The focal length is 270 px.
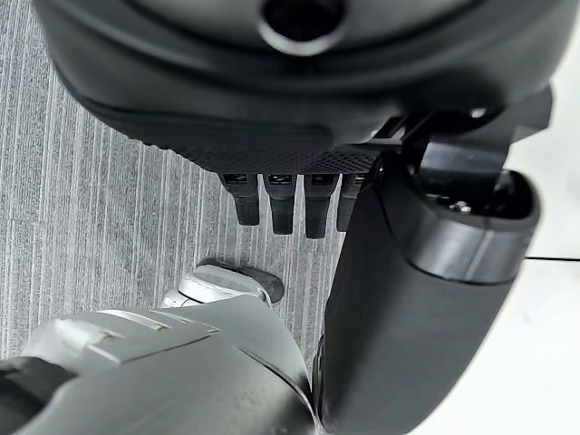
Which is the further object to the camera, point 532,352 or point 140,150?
point 140,150

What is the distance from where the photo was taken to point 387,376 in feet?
0.23

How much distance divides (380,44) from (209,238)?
0.57 m

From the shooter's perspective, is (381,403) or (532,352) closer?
(381,403)

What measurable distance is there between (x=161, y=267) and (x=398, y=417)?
0.57 meters

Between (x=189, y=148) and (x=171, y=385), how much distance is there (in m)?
0.06

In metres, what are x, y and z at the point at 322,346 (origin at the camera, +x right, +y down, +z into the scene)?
(0.006, 0.041, 0.096)

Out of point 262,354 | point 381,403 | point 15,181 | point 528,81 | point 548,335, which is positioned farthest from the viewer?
point 15,181

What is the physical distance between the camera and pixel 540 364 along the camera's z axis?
0.876ft

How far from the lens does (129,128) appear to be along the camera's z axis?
6.1cm

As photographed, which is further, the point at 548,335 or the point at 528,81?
the point at 548,335

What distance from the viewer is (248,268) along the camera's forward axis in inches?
23.81

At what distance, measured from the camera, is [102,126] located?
504 mm

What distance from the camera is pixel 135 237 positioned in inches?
21.07

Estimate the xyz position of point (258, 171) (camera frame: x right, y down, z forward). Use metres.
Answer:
(-0.016, -0.021, 0.100)

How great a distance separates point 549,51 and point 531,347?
333 millimetres

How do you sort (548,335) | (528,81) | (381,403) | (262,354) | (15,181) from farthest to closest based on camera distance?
(15,181), (548,335), (262,354), (381,403), (528,81)

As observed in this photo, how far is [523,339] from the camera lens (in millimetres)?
284

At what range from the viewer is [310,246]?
65.0 centimetres

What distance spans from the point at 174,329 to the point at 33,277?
0.61 meters

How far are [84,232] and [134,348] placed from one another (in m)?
0.57

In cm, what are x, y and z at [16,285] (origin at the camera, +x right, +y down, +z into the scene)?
(-51.9, 10.2, 48.8)

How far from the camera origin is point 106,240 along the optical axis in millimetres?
522
